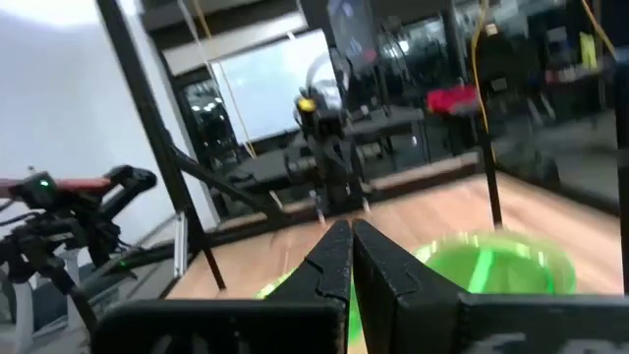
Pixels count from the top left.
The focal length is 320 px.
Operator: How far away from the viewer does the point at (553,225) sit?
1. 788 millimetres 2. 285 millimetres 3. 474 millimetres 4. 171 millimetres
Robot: 3
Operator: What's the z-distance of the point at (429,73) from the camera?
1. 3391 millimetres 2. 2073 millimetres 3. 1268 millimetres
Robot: 1
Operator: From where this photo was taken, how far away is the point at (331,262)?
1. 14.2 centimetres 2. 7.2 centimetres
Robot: 2
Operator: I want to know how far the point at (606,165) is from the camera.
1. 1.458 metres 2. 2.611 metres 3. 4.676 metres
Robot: 2
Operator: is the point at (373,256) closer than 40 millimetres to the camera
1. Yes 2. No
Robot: 2
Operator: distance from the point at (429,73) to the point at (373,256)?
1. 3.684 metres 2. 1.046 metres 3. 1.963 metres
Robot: 1
